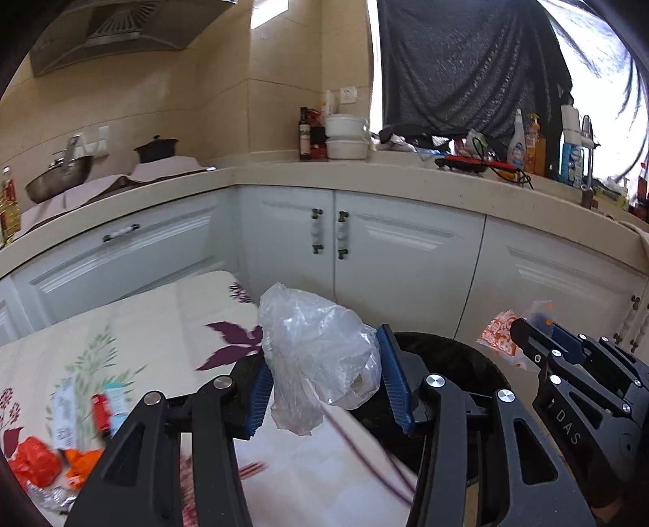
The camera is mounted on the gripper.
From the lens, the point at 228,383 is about 8 centimetres away.
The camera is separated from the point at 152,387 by 19 centimetres.
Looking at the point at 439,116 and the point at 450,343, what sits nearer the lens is the point at 450,343.
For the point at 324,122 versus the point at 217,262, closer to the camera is the point at 217,262.
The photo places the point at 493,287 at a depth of 42 centimetres.
